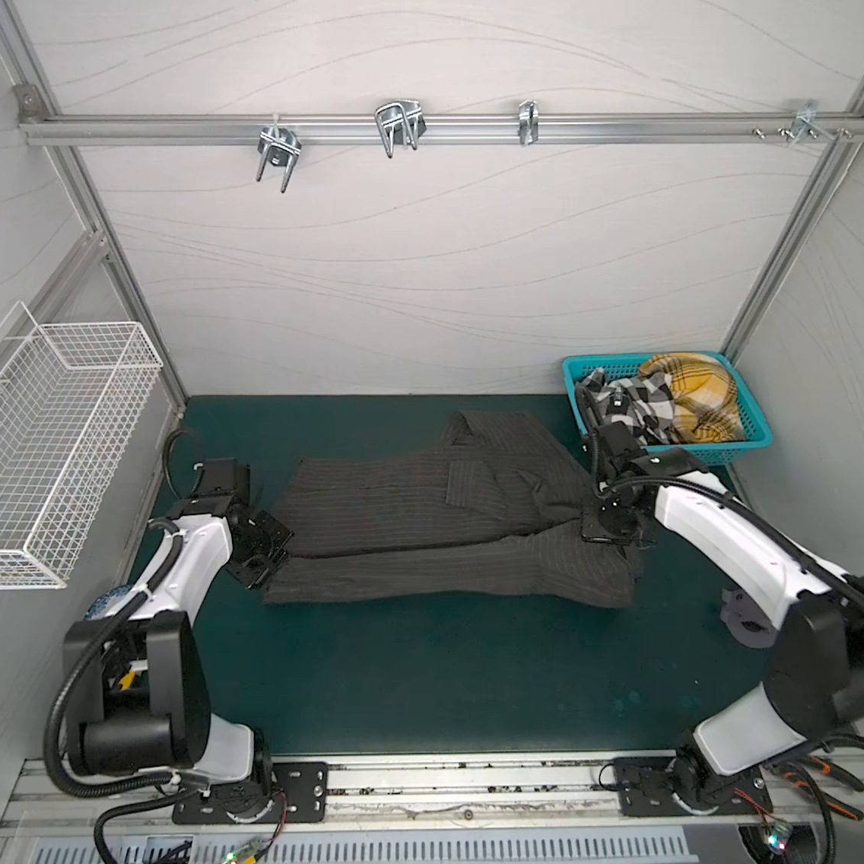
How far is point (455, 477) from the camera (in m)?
1.074
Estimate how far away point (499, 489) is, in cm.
106.2
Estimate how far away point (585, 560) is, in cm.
88.0
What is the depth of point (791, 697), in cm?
47.7
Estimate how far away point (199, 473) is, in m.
0.734
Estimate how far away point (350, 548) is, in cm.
100.5
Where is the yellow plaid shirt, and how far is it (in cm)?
(706, 408), 110.1 cm
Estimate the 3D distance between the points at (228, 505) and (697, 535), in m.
0.515
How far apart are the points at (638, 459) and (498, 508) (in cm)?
40.9
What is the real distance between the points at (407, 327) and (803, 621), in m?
0.858
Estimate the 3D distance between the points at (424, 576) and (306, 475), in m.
0.329
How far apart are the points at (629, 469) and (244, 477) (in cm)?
49.8
